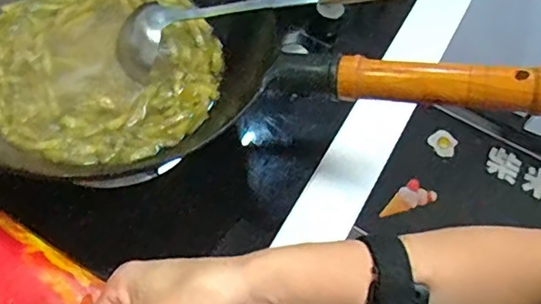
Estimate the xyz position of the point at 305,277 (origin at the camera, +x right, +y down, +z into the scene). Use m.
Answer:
(0.019, 0.072, 0.327)

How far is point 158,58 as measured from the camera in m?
0.56

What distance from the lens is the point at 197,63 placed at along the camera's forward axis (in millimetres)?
570

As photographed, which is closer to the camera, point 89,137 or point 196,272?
point 196,272

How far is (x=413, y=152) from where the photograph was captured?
1.62 meters

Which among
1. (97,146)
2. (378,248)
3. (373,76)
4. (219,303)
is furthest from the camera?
(378,248)

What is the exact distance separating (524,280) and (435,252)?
4.8cm

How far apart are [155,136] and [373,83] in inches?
7.94

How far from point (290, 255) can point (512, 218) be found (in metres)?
1.44

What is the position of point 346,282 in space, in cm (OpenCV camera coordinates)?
(4.3, 7.5, 32.9)

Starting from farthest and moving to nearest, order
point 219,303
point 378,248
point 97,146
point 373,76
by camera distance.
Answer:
point 378,248, point 97,146, point 373,76, point 219,303

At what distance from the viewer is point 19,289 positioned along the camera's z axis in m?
0.52

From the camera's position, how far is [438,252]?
340 mm

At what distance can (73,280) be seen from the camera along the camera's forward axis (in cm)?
52.5

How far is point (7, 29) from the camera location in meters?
0.56

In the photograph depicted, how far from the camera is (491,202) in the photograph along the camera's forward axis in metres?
1.61

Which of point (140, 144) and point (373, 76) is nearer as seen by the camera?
point (373, 76)

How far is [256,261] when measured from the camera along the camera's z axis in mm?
329

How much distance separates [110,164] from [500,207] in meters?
1.37

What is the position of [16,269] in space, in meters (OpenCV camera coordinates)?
(-0.248, 0.114, 0.524)

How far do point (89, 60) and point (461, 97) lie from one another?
1.148ft

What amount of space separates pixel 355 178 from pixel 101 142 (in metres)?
0.27

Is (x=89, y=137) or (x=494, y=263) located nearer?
(x=494, y=263)
